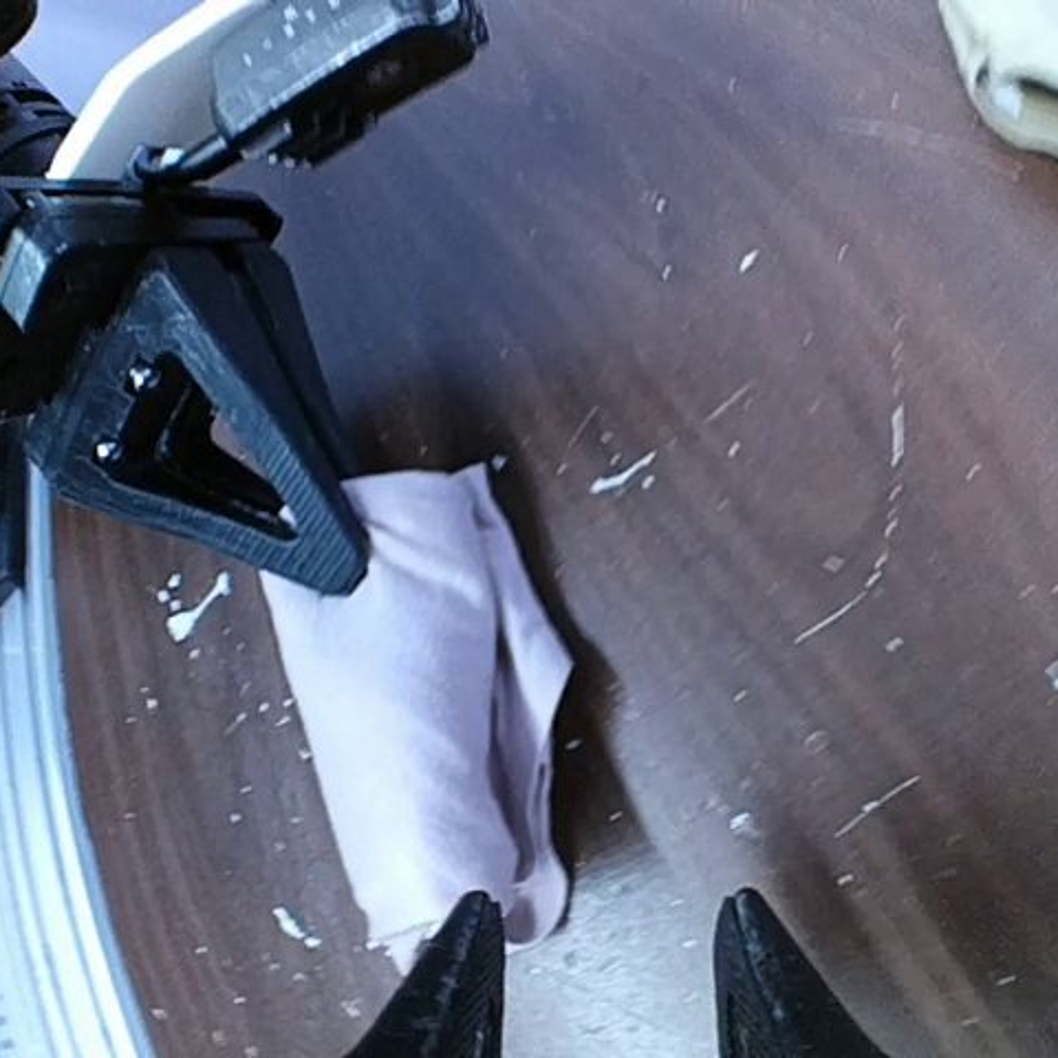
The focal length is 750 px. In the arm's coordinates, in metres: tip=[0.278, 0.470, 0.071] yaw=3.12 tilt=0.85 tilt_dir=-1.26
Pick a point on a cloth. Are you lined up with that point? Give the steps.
Cloth: pixel (426, 677)
Spot straight below the gripper: (700, 886)
Offset right in the image ~ -0.047 m
Offset up in the image ~ 0.043 m
Image right, in the arm's axes = (cos(yaw), sin(yaw)) = (cos(3.12), sin(3.12)) = (-1.000, 0.022)
Image up, in the arm's axes = (-sin(yaw), cos(yaw)) = (-0.022, -1.000)
Move = offset right * image right + offset up * image up = -0.047 * (-1.000, 0.022) + 0.043 * (-0.022, -1.000) = (0.046, -0.044) m
Goal = tip + move = (0.278, 0.470) + (0.046, -0.044) = (0.324, 0.426) m
Length of the move = sqrt(0.046**2 + (-0.044)**2) = 0.064 m
Lined up (within 0.02 m)? 0.064 >= 0.02, so no
